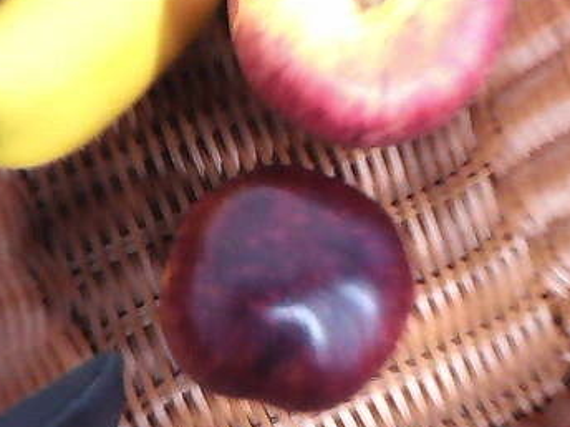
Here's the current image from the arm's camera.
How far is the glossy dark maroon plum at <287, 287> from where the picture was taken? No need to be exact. 16cm.
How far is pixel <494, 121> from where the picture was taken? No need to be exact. 22cm.
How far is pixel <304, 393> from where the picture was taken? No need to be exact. 16cm.
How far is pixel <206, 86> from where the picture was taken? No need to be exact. 23cm.
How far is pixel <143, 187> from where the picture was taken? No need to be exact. 22cm.
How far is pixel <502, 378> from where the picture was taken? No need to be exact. 22cm.
